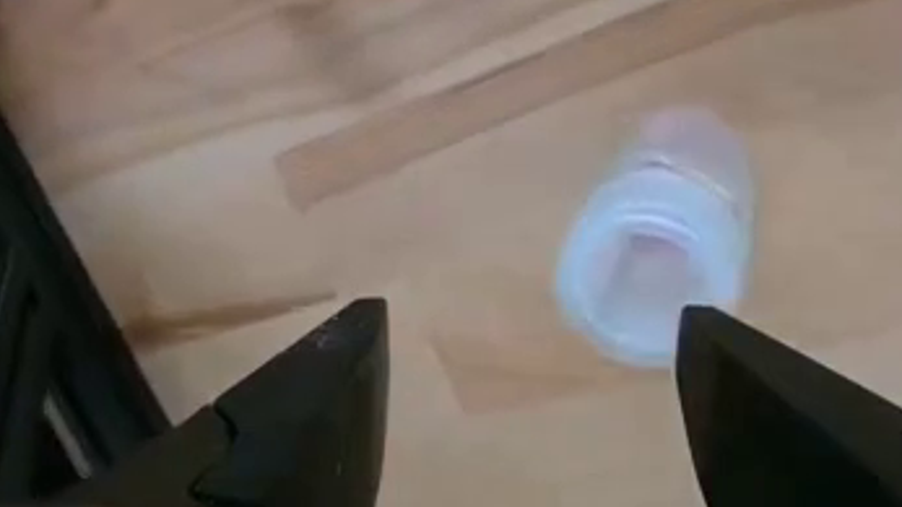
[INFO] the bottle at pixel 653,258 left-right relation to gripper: Right.
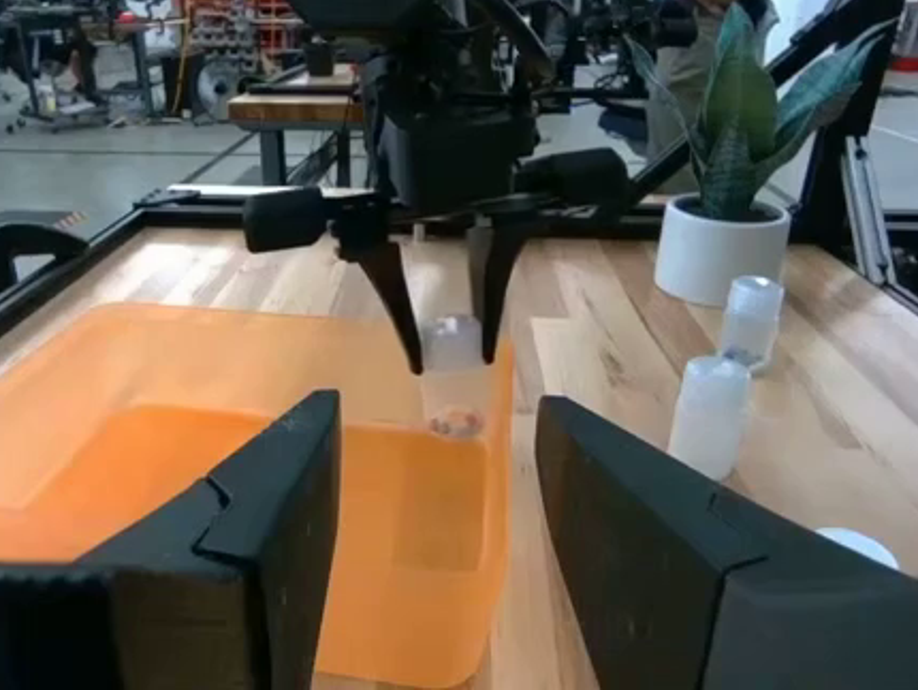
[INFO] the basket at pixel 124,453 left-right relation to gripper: Left.
